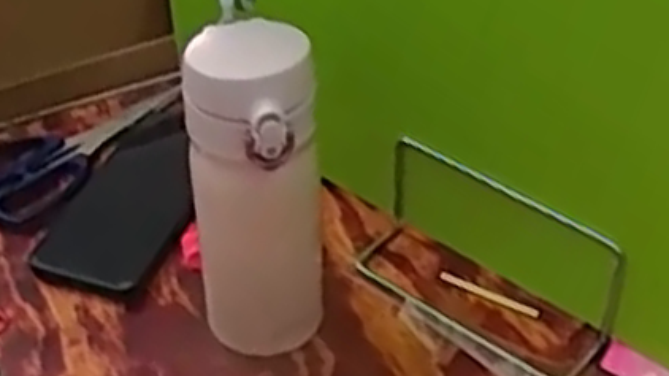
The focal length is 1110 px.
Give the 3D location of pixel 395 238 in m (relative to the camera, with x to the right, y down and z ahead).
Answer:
(0.038, 0.032, 0.695)

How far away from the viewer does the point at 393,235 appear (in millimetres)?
698

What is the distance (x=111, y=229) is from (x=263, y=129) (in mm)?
214

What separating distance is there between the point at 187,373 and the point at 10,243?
16.1cm

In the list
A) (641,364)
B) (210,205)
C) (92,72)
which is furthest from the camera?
(92,72)

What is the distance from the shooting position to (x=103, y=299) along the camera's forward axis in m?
0.67

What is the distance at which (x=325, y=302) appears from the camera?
66.1cm

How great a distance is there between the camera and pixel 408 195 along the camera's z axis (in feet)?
2.25

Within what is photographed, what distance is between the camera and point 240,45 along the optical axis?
0.52 metres

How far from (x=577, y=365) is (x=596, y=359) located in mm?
12

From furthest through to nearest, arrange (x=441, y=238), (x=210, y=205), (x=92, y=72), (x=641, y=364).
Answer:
(x=92, y=72) > (x=441, y=238) > (x=641, y=364) > (x=210, y=205)

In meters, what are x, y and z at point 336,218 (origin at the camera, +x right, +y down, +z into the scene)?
(0.001, 0.019, 0.709)

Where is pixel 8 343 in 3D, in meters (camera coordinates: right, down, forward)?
(-0.191, 0.091, 0.640)

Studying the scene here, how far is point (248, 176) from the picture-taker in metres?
0.54

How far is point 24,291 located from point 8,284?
12mm

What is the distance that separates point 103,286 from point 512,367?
24.5cm

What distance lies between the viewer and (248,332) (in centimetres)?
60.7

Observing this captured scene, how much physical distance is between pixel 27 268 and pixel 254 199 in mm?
201

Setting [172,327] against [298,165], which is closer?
[298,165]

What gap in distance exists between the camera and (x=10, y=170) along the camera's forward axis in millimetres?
729

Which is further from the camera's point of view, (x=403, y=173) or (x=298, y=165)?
(x=403, y=173)

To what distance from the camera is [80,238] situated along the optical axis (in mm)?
687
